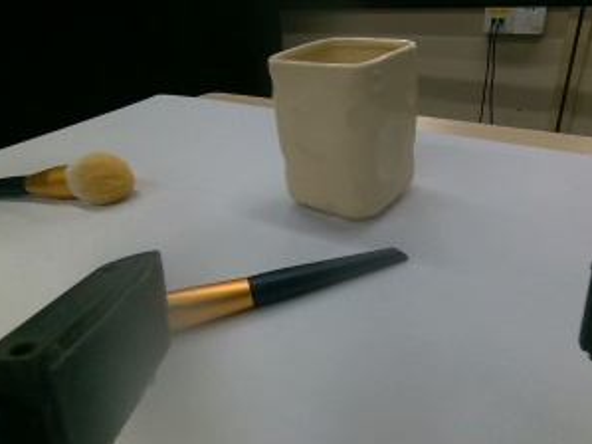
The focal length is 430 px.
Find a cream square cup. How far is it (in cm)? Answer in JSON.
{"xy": [345, 123], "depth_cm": 26.4}
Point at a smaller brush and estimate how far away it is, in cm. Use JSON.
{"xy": [282, 282], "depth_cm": 24.1}
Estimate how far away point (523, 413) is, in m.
0.18
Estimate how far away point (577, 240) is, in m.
0.27
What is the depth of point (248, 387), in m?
0.20
